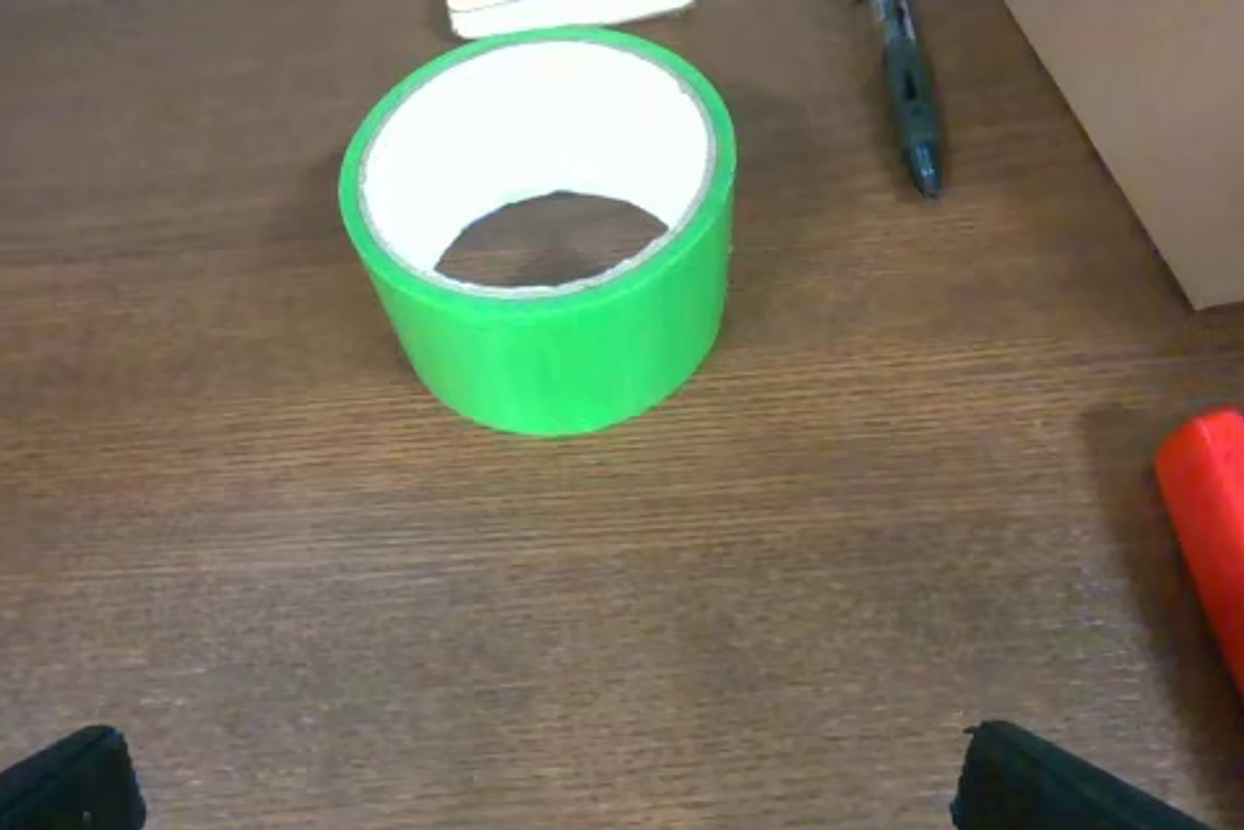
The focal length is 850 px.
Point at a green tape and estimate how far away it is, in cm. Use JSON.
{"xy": [547, 360], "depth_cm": 18.3}
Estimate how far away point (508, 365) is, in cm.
18.6
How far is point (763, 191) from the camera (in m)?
0.240
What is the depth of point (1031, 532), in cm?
18.6
